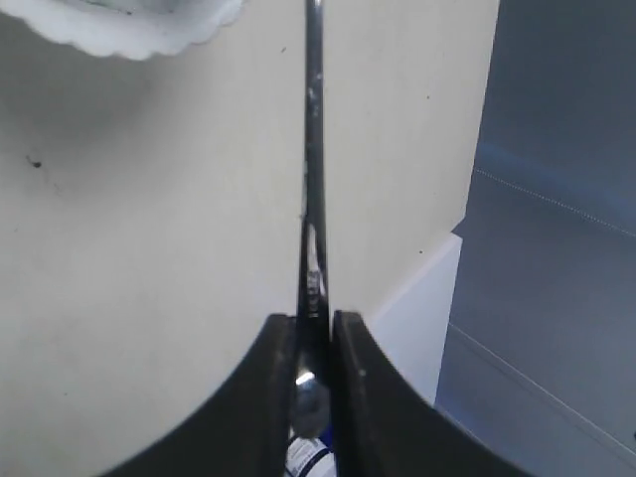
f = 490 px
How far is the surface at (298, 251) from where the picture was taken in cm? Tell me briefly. 45.6 centimetres or so.
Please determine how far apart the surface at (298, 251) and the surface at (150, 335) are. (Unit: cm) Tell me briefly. About 15.2 centimetres.
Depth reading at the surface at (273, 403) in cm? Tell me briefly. 7.8 centimetres, roughly.
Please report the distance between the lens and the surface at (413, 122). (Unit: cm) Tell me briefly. Roughly 50.9 centimetres from the viewpoint.
